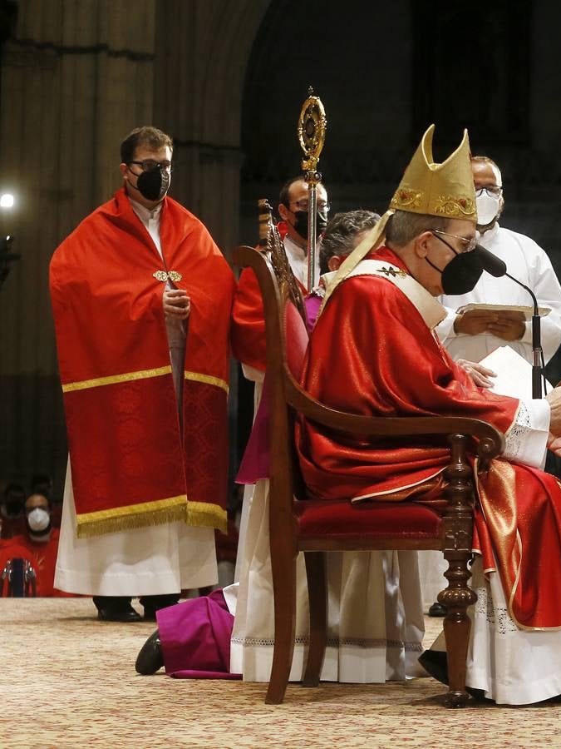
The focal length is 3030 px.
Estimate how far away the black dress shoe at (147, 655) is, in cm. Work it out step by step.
Opposite edges: (152, 632), (152, 675)
Physical size across the view ~ 12.1 cm
Apparent size = 675 - 632 = 43 px
Depth = focal length * physical size / apparent size = 3030 * 12.1 / 43 = 852.6 cm
